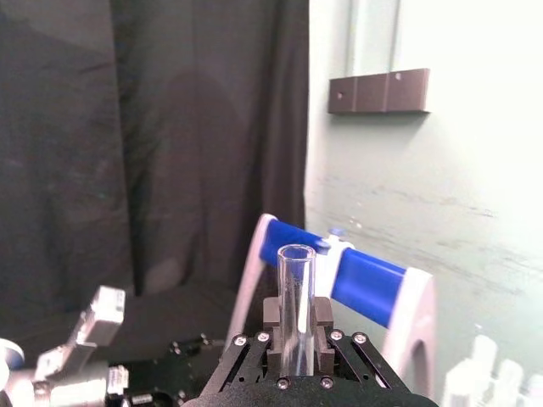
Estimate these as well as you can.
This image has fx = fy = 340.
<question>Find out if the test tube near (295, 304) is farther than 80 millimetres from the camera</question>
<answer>yes</answer>
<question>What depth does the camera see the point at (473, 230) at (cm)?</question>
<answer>67.5 centimetres</answer>
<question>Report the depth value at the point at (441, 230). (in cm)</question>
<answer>72.3 centimetres</answer>
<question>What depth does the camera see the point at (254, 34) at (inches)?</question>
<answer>32.3 inches</answer>
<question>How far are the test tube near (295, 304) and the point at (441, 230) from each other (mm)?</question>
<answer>686 millimetres</answer>
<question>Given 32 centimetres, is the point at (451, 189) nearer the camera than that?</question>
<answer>no</answer>
